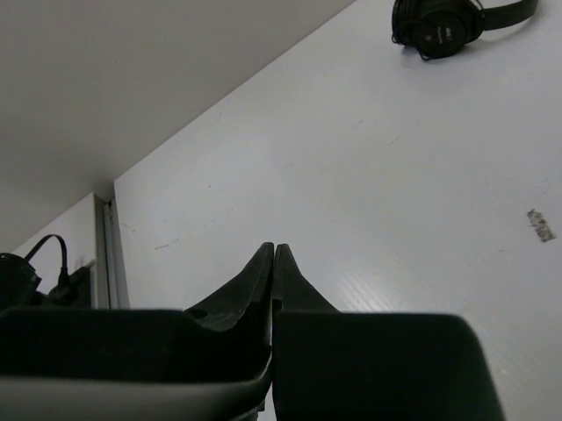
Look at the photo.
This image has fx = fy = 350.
Between the spot at (501, 325) and the spot at (541, 63), the one more in the foreground is the spot at (501, 325).
The spot at (440, 134) appears at a camera distance of 37.7 cm.
Seen from the camera, the spot at (421, 124) lies at a depth of 39.9 cm.
In this photo, of the spot at (220, 146) and the spot at (399, 225), the one closer to the camera is the spot at (399, 225).
